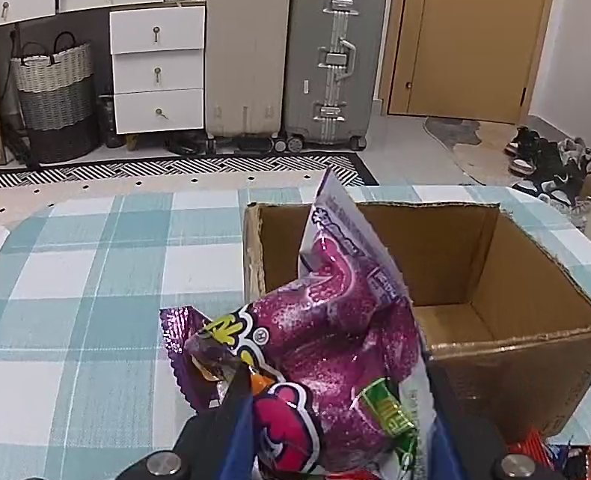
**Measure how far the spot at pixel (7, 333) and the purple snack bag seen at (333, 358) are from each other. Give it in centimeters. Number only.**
43.6

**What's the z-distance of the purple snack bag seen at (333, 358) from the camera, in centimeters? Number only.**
12.7

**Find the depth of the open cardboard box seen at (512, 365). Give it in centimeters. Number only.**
27.7

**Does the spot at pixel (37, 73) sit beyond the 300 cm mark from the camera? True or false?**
false

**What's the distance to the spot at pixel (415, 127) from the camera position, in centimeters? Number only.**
281.3

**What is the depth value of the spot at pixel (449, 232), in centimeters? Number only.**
44.1

